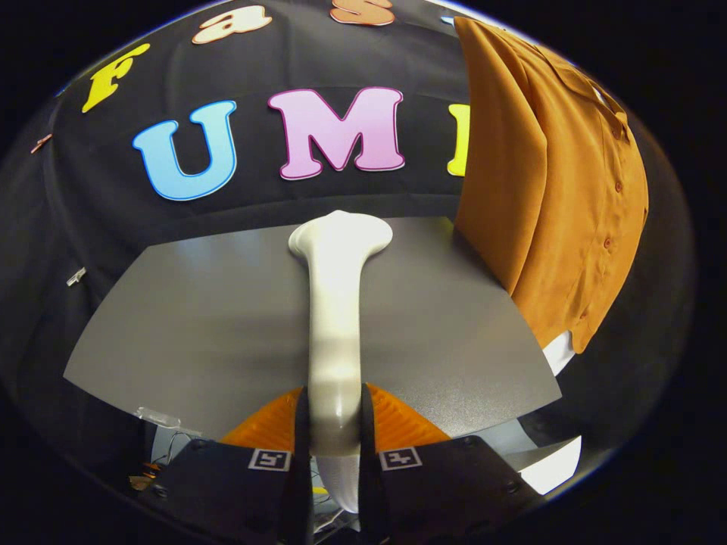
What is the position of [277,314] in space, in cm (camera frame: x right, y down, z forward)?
(-7.8, 4.4, 21.4)

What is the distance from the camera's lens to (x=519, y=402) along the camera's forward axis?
0.454ft

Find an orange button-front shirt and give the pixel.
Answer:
(554, 189)

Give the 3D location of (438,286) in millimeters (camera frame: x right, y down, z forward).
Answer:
(77, 16, 247)

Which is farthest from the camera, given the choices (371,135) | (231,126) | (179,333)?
(371,135)

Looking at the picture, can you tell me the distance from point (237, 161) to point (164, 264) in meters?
0.408

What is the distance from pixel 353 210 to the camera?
704mm

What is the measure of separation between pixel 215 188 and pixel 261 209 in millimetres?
154

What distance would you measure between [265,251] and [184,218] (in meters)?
0.500

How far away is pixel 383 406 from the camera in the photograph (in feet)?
0.355

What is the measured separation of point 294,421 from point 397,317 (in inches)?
5.50

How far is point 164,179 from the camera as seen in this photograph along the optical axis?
47.1cm

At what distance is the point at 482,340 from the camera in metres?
0.191

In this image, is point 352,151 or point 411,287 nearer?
point 411,287

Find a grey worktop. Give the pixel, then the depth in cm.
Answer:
[187, 333], 18.6 cm

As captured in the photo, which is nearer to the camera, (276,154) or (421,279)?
(421,279)

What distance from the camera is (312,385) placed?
12.2 centimetres

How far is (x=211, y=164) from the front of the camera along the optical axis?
1.654 feet

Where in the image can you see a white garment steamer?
(335, 317)

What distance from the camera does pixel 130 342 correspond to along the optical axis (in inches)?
6.38
